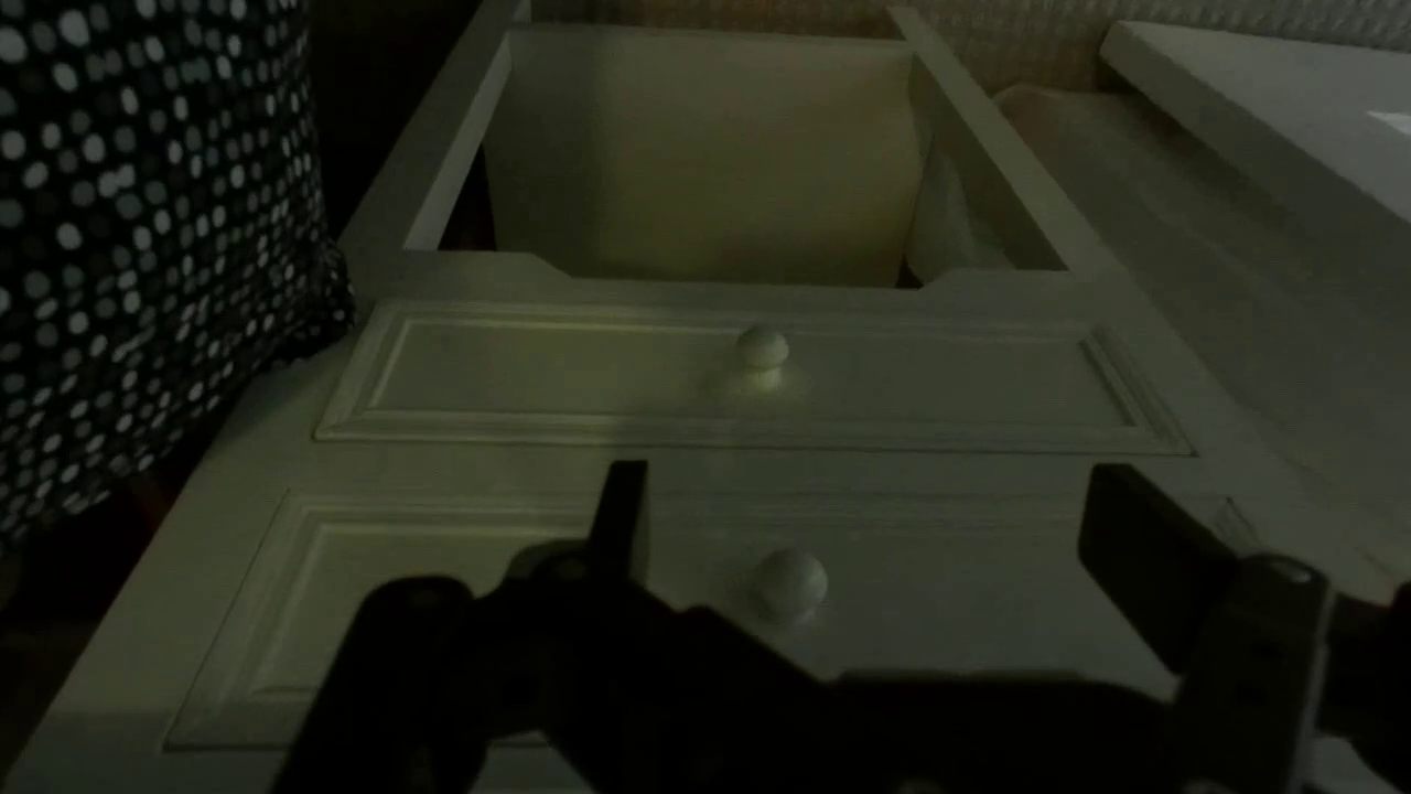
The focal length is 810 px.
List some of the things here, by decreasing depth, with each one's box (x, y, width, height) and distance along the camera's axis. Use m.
- white wooden nightstand: [10, 0, 1382, 792], 0.311 m
- black polka dot pillow: [0, 0, 352, 547], 0.179 m

